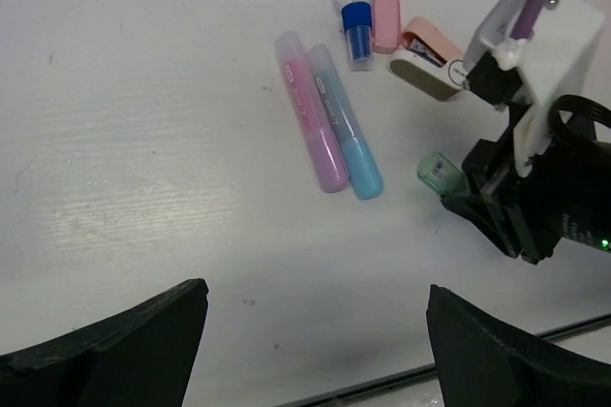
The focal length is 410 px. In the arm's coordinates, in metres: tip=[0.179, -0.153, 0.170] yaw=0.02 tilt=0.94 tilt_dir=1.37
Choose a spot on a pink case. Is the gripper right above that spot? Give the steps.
Pink case: at (379, 20)
Going straight down, the gripper lands at: (262, 273)
Error right in the image ~ 0.085 m
Error up in the image ~ 0.197 m
Image right, in the arm's axes = (cos(yaw), sin(yaw)) = (cos(0.02), sin(0.02)) = (1.000, 0.020)
Image up, in the arm's axes = (-sin(yaw), cos(yaw)) = (-0.020, 1.000)
Move = error right * image right + error up * image up = 0.085 * (1.000, 0.020) + 0.197 * (-0.020, 1.000) = (0.081, 0.199) m
Goal = tip + move = (0.179, -0.153) + (0.081, 0.199) = (0.260, 0.046) m
Distance to move = sqrt(0.081**2 + 0.199**2) = 0.215 m
Lined up (within 0.02 m)? 0.215 >= 0.02, so no
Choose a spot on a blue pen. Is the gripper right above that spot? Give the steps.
Blue pen: at (366, 181)
Going straight down, the gripper lands at: (262, 273)
Error right in the image ~ 0.074 m
Error up in the image ~ 0.070 m
Image right, in the arm's axes = (cos(yaw), sin(yaw)) = (cos(0.02), sin(0.02)) = (1.000, 0.020)
Image up, in the arm's axes = (-sin(yaw), cos(yaw)) = (-0.020, 1.000)
Move = error right * image right + error up * image up = 0.074 * (1.000, 0.020) + 0.070 * (-0.020, 1.000) = (0.073, 0.071) m
Goal = tip + move = (0.179, -0.153) + (0.073, 0.071) = (0.252, -0.082) m
Distance to move = sqrt(0.073**2 + 0.071**2) = 0.102 m
Lined up (within 0.02 m)? 0.102 >= 0.02, so no
